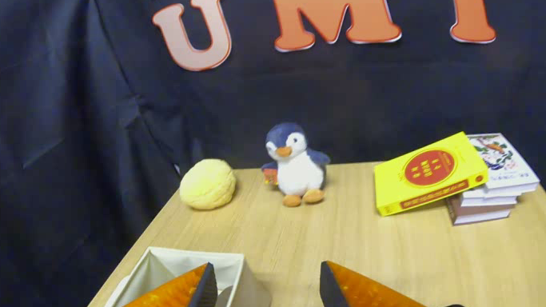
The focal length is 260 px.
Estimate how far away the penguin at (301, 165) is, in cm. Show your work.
True span ≈ 13.2 cm
Edge pixels: (272, 162), (325, 168)
Apparent span = √((325 - 272)² + (168 - 162)²) = 53 px
Distance = focal length · true span / apparent span = 260 · 13.2 / 53 = 64.8 cm
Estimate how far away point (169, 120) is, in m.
1.03
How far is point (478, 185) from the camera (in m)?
0.40
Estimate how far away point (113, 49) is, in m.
0.88
